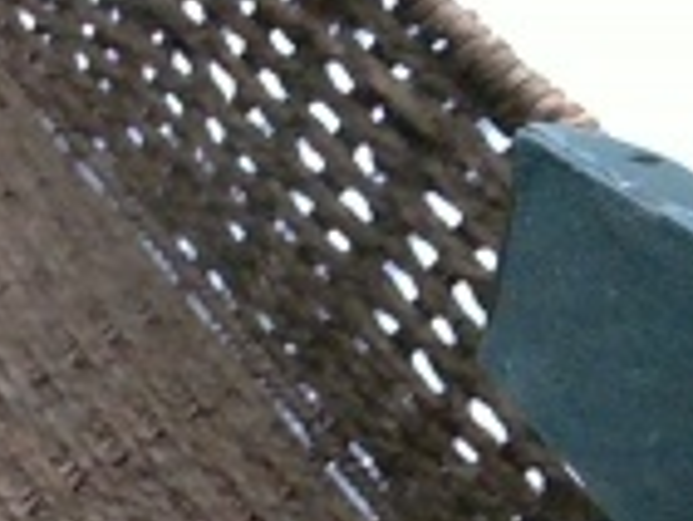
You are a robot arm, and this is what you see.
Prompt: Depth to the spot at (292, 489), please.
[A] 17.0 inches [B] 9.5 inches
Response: B

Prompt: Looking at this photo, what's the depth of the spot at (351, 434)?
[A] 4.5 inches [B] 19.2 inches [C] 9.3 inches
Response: C

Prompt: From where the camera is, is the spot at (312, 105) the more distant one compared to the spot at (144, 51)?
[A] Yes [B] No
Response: B

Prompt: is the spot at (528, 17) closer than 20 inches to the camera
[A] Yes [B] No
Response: A

